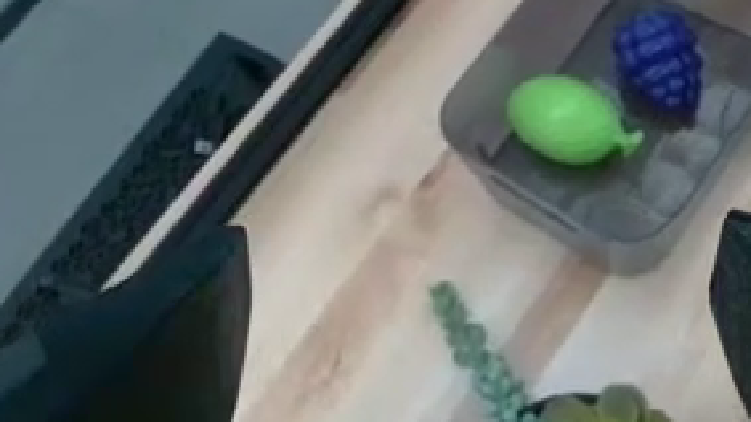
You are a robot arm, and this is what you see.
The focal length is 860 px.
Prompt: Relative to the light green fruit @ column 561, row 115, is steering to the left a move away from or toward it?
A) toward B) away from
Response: B

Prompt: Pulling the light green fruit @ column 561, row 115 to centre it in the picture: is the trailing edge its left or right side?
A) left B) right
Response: B

